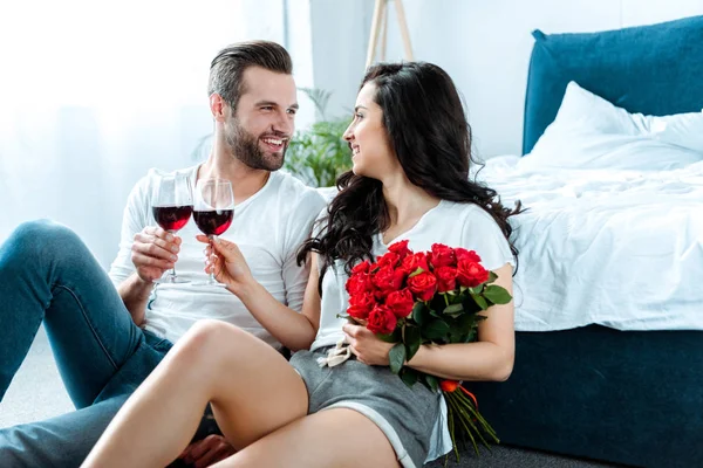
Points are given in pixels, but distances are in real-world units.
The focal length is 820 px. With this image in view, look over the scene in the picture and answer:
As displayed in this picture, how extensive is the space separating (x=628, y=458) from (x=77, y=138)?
2.53m

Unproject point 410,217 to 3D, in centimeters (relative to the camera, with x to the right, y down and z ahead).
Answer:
(14, -4, 188)

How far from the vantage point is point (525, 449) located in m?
2.11

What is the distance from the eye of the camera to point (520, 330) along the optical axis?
2008 mm

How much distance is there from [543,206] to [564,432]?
0.58 meters

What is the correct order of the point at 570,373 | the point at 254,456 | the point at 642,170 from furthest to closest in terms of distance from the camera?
the point at 642,170, the point at 570,373, the point at 254,456

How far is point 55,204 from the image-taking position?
3.39 m

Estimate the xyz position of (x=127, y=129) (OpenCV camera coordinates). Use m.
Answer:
(-0.99, -0.46, 3.60)

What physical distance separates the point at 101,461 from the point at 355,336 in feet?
1.67

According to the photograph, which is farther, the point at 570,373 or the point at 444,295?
the point at 570,373

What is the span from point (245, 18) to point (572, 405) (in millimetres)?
2776

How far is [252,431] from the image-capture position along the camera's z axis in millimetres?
1485

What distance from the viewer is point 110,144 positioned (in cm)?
356

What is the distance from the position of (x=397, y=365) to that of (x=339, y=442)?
0.65 ft

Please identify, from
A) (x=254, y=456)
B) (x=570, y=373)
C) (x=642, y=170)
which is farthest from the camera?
(x=642, y=170)

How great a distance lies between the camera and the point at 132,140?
3.64 metres

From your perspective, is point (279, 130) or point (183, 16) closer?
point (279, 130)

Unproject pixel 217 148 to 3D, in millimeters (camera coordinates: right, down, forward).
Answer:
(-361, -232, 2203)

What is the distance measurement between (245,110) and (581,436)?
1.18 meters

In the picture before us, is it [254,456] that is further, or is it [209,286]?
[209,286]

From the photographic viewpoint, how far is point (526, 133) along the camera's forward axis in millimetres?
4031

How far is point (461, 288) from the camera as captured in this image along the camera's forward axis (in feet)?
5.08

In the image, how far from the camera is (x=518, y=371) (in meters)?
2.03
